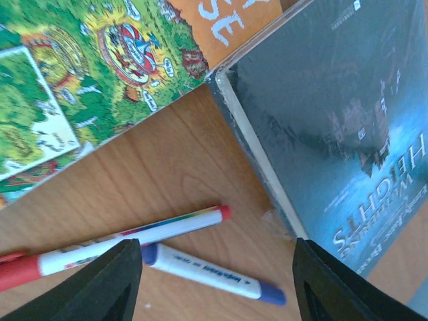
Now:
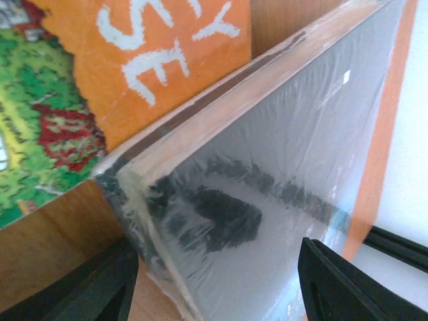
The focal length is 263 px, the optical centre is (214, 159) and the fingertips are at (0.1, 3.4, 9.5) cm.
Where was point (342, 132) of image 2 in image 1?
[371, 48]
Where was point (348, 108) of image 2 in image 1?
[371, 28]
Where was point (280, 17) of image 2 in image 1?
out of view
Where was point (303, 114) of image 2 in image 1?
[317, 33]
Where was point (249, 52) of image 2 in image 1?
[281, 9]
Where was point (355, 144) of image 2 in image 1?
[397, 59]
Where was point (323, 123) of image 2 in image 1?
[341, 40]
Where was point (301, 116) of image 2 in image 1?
[316, 35]
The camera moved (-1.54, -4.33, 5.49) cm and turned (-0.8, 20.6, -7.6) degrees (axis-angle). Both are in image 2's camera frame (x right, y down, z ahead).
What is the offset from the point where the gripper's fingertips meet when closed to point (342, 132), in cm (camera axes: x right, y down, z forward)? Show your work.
Same point in image 1: (371, 48)
Lens distortion: small
Without the rotation = (371, 48) rotated by (0.8, -20.6, 7.6) degrees = (273, 72)
Shift in x = 273 - 342 = -69 px
Pixels from centre = 273 - 214 = 59 px
Depth = (focal length * move right - pixels from centre * move ahead) / shift = (263 * (-1.54) - 59 * 5.49) / (-69) = (-405.02 - 323.91) / (-69) = -728.93 / (-69) = 10.6 cm
Right of the camera = (x - centre x) * depth / focal length = (342 - 214) * 10.6 / 263 = 5.2 cm
Down from the camera = (y - centre y) * depth / focal length = (132 - 159) * 10.6 / 263 = -1.1 cm
From the fingertips = (right, down, depth) - fingertips = (5.2, -1.1, 10.6) - (0.1, 3.4, 9.5) = (5.1, -4.5, 1.1) cm
Would the fingertips close on that exact spot? no
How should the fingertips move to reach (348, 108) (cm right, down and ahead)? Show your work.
Same point in image 1: (371, 28)
Lens distortion: small
Without the rotation = (371, 28) rotated by (0.8, -20.6, 7.6) degrees = (276, 55)
Shift in x = 276 - 348 = -72 px
Pixels from centre = 276 - 214 = 62 px
Depth = (focal length * move right - pixels from centre * move ahead) / shift = (263 * (-1.54) - 62 * 5.49) / (-72) = (-405.02 - 340.38) / (-72) = -745.4 / (-72) = 10.4 cm
Right of the camera = (x - centre x) * depth / focal length = (348 - 214) * 10.4 / 263 = 5.3 cm
Down from the camera = (y - centre y) * depth / focal length = (108 - 159) * 10.4 / 263 = -2.0 cm
From the fingertips = (right, down, depth) - fingertips = (5.3, -2.0, 10.4) - (0.1, 3.4, 9.5) = (5.2, -5.4, 0.9) cm
Would the fingertips close on that exact spot? no
